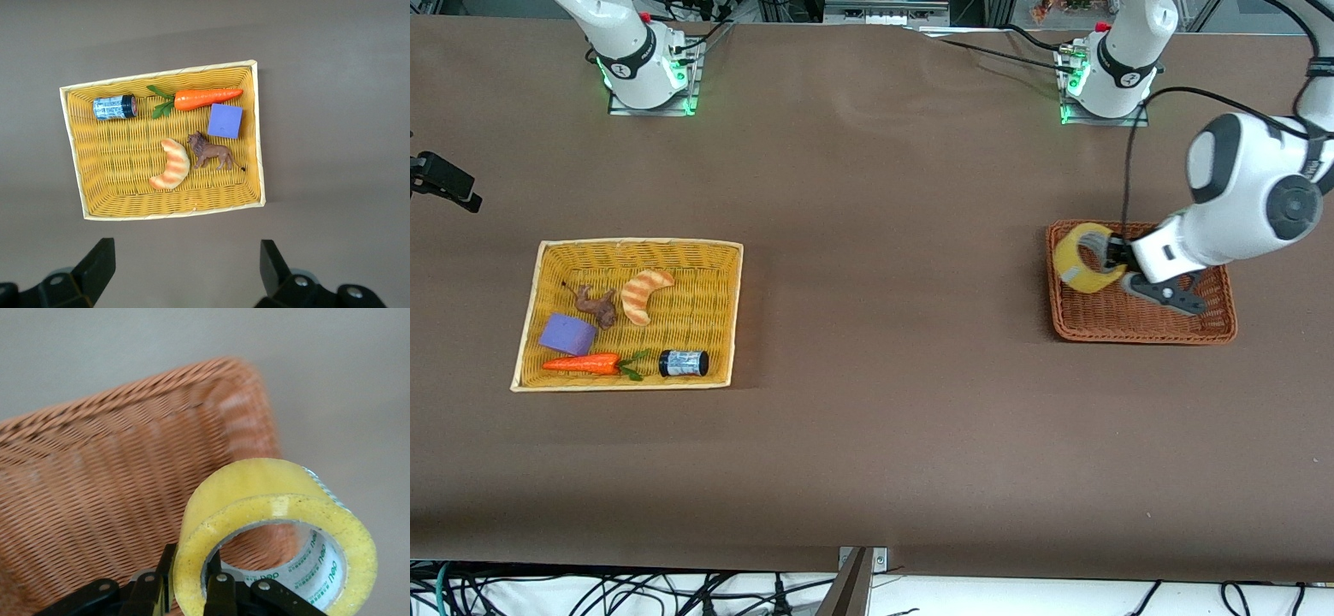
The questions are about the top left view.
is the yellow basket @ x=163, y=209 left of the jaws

yes

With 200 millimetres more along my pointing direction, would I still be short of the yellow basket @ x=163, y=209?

yes

